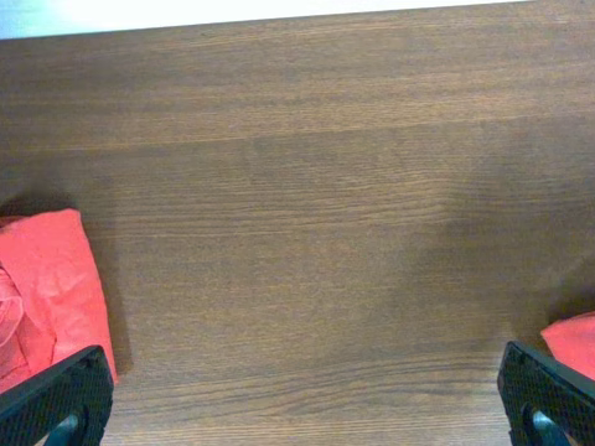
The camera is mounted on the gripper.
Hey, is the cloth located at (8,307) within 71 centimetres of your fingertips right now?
Yes
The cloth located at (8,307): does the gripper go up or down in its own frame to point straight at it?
Down
